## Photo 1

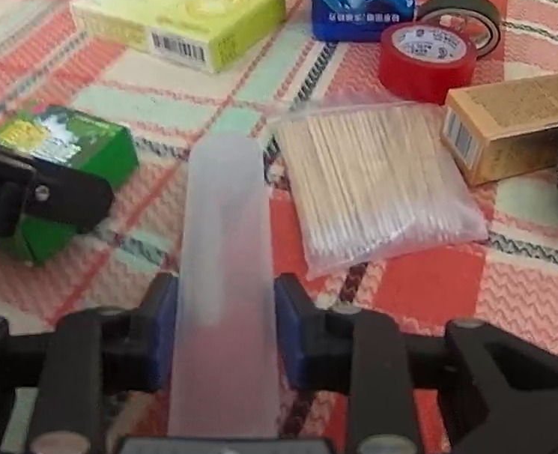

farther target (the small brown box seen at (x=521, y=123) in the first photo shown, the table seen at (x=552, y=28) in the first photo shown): the table
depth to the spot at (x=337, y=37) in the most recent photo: 27.9 centimetres
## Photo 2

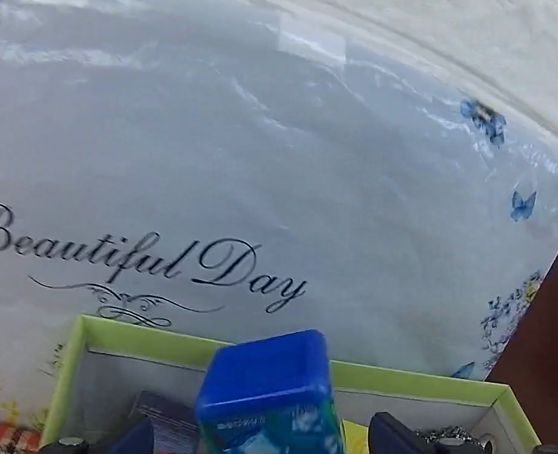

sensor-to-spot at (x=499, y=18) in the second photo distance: 20.2 centimetres
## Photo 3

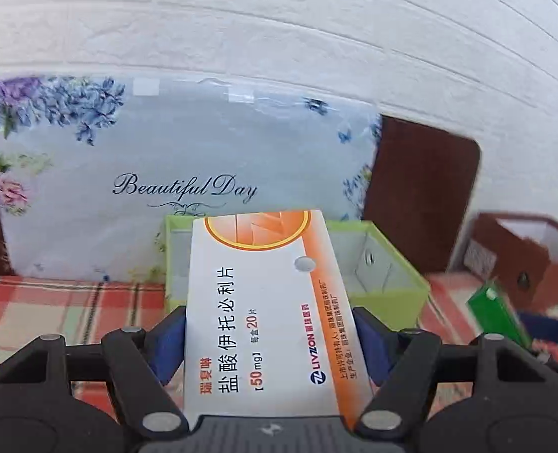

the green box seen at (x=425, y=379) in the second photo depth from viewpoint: 25.1 centimetres
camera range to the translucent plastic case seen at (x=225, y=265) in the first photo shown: 14.5 centimetres
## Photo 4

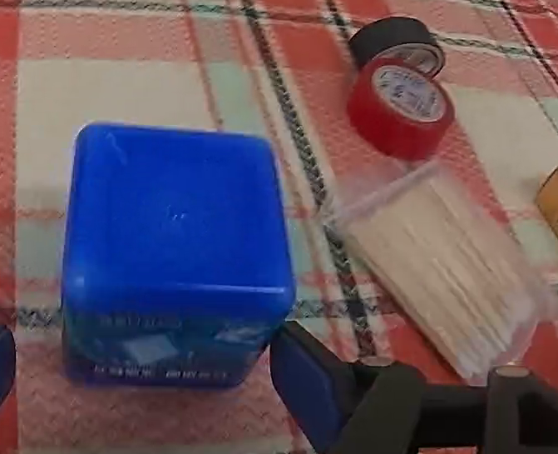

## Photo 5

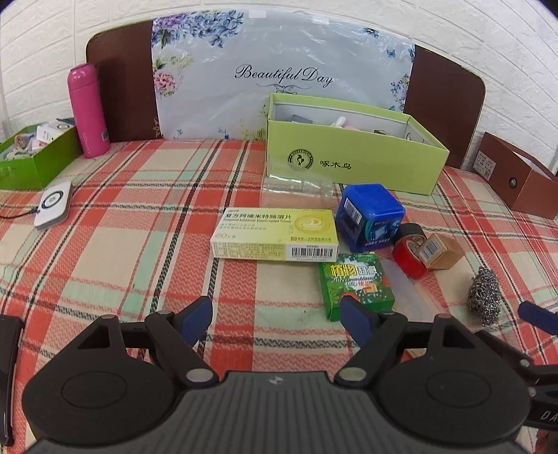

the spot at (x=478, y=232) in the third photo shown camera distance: 60.0 centimetres
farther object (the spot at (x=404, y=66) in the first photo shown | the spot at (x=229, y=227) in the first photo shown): the spot at (x=404, y=66) in the first photo shown
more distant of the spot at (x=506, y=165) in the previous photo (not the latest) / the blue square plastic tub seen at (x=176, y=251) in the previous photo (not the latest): the spot at (x=506, y=165) in the previous photo (not the latest)
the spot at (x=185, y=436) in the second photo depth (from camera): 19.0 centimetres
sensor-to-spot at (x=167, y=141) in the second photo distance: 18.2 centimetres
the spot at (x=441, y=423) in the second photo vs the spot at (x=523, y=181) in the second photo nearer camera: the spot at (x=523, y=181) in the second photo
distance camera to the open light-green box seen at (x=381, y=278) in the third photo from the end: 47.5 centimetres
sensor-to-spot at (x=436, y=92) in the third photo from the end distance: 48.8 centimetres
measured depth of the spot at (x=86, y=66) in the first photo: 28.7 centimetres
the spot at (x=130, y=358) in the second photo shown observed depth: 21.6 centimetres
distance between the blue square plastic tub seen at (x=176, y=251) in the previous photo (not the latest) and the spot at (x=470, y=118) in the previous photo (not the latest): 21.4 centimetres
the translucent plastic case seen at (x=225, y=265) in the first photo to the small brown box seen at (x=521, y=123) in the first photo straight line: 12.6 centimetres
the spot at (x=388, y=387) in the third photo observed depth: 7.2 centimetres
